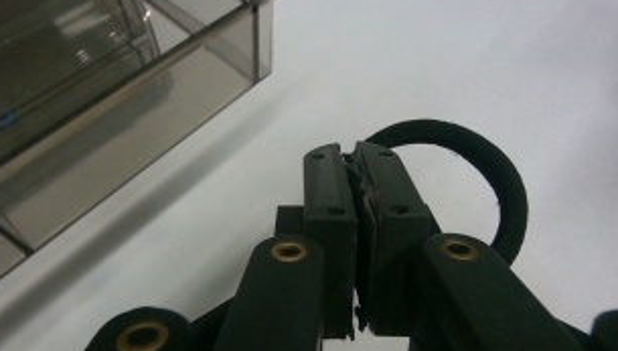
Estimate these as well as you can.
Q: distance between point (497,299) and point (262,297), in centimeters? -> approximately 3.3 centimeters
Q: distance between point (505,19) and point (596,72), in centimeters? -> approximately 5.7 centimeters
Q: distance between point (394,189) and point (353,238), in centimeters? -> approximately 1.3 centimeters
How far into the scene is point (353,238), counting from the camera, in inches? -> approximately 3.1 inches
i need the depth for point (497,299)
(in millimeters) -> approximately 61 millimeters
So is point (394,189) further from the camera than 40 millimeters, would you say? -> yes
